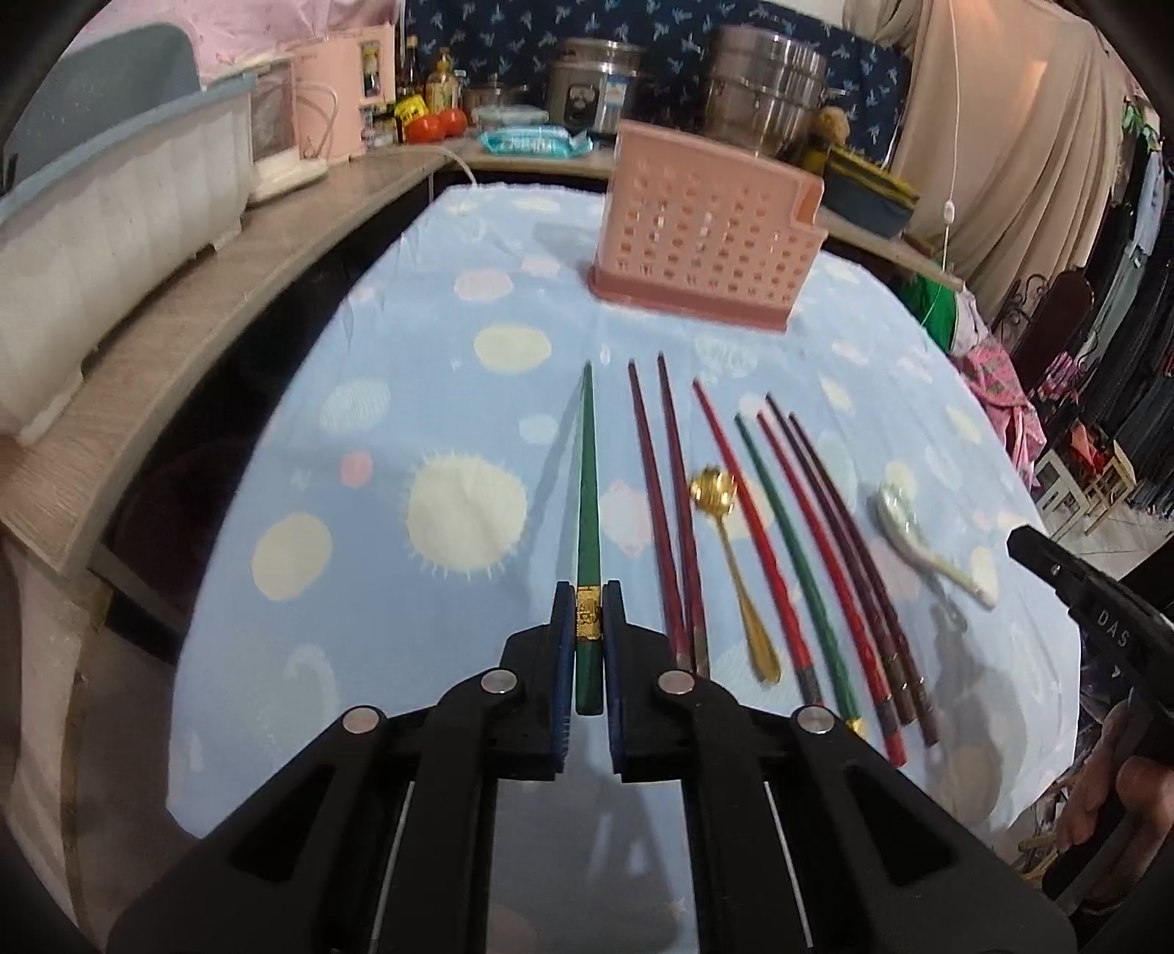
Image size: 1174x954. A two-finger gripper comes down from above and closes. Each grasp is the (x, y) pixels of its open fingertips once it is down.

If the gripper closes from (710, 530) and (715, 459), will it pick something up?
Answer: Yes

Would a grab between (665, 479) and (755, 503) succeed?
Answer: Yes

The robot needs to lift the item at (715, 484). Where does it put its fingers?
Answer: [[674, 470], [748, 514]]

